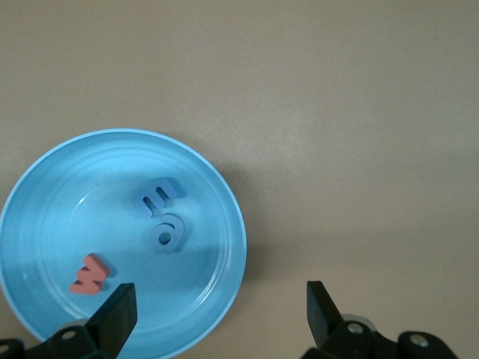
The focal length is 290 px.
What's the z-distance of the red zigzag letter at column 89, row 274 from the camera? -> Roughly 24.7 cm from the viewpoint.
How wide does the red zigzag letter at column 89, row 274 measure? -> Just about 2.3 cm.
